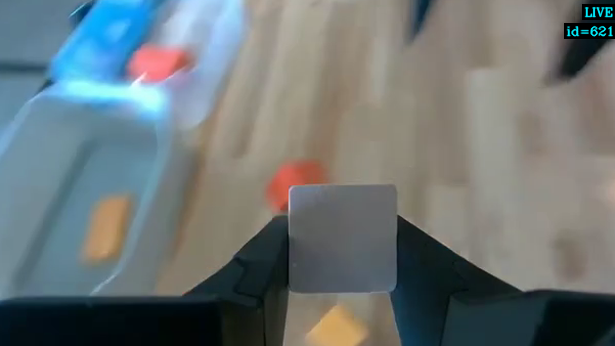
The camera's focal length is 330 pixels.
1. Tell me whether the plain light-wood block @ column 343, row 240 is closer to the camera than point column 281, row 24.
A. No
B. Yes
B.
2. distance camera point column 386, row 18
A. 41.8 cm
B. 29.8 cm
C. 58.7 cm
A.
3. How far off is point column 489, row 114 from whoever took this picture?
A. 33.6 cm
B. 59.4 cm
A.
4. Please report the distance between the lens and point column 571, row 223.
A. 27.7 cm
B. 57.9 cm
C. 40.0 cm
A.
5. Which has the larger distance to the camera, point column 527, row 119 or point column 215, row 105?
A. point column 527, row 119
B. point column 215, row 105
B.
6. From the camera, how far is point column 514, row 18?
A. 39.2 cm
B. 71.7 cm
A.
